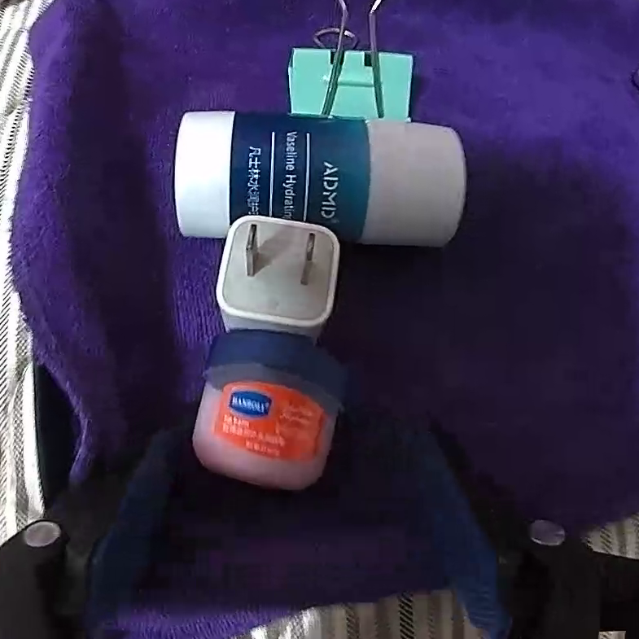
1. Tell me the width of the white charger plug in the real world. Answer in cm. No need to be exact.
About 3 cm.
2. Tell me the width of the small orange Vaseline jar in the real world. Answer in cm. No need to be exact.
About 3 cm.
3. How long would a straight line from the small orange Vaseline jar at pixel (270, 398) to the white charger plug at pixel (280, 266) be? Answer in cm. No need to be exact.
About 3 cm.
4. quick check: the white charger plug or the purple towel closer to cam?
The white charger plug.
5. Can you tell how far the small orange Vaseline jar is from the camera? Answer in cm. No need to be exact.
About 11 cm.
